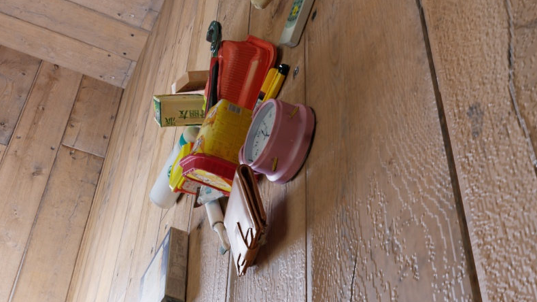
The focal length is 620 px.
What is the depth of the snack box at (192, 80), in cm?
148.9
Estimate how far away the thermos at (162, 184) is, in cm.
140.6
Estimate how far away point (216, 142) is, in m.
0.95
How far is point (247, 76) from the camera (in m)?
1.11
